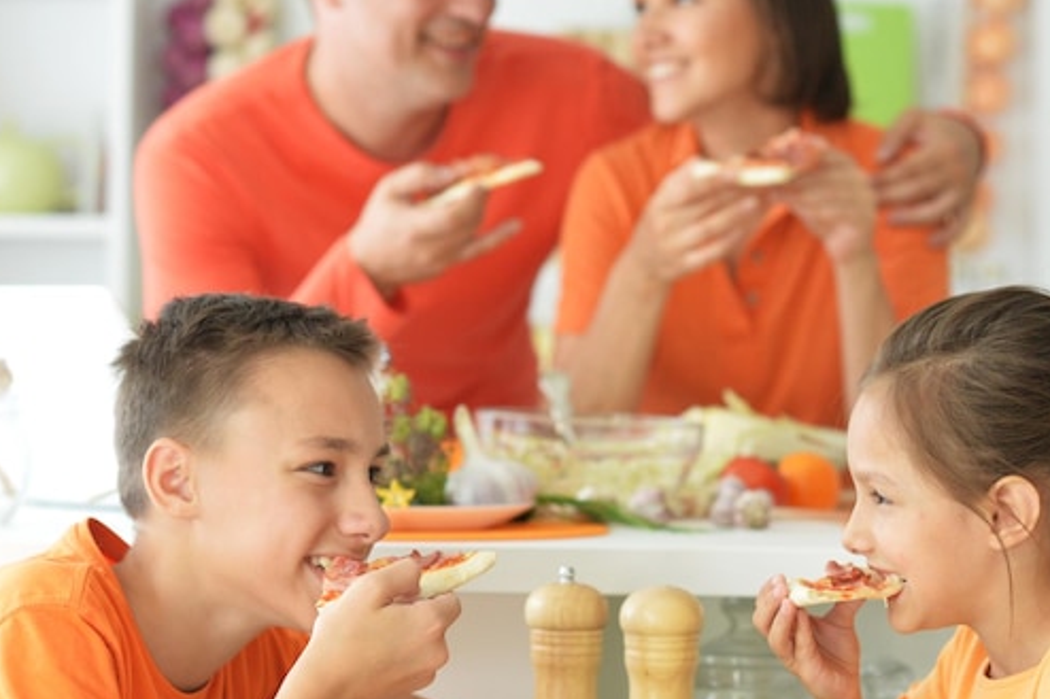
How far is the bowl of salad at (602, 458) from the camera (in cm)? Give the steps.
Opposite edges: (479, 436), (701, 446)
Physical span ≈ 23.5 cm
Span in the image = √((701 - 479)² + (446 - 436)²) = 222 px
Focal length ≈ 2040 px
Depth = focal length · physical span / span in the image = 2040 · 23.5 / 222 = 215.9 cm
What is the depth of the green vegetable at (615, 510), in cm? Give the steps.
Opposite edges: (539, 507), (676, 527)
Physical span ≈ 13.8 cm
Span in the image = √((676 - 539)² + (527 - 507)²) = 138 px
Depth = focal length · physical span / span in the image = 2040 · 13.8 / 138 = 204.0 cm
